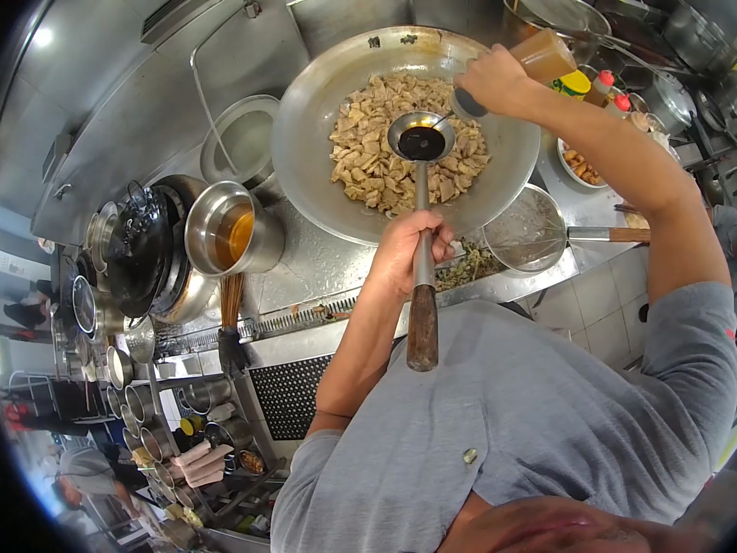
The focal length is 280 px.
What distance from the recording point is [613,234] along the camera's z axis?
507 millimetres

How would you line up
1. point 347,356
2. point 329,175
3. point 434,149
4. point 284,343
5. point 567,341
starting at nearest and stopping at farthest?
1. point 567,341
2. point 347,356
3. point 434,149
4. point 329,175
5. point 284,343

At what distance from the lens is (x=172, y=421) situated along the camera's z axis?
5.160 feet

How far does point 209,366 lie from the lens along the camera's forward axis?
77.8cm

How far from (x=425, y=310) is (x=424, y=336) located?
0.026m

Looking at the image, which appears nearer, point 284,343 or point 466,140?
point 466,140

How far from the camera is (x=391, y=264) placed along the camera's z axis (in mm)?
320

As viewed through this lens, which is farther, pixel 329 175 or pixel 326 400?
pixel 329 175

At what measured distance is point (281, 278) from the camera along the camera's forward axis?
2.655ft

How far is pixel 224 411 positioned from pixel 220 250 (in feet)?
3.219

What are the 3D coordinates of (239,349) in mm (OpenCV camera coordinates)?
(-374, 214, 742)

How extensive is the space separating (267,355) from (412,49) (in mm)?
892

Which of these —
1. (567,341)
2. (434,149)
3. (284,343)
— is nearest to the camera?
(567,341)

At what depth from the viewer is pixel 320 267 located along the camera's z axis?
791 mm

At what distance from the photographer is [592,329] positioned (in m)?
1.222

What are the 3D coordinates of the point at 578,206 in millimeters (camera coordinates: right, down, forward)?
(564, -178, 591)

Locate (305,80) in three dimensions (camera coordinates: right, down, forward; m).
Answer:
(-0.158, -0.445, 0.528)

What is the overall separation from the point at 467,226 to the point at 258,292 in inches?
25.17

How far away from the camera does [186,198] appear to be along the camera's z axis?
773mm

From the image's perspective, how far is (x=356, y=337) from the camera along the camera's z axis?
0.352 meters

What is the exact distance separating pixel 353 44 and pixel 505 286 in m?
0.707

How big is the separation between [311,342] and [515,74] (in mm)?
719
